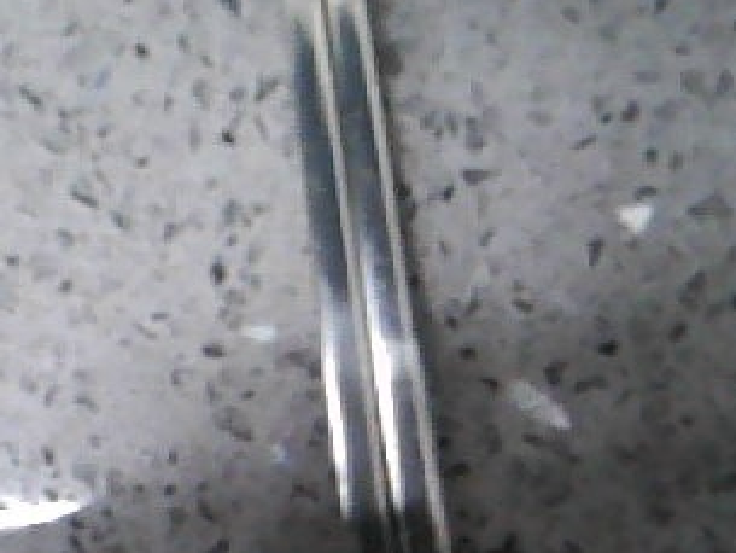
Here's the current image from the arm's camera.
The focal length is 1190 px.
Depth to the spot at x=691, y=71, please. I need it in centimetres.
12.5
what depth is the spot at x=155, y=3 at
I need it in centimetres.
12.6
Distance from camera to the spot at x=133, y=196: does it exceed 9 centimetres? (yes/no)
Yes.
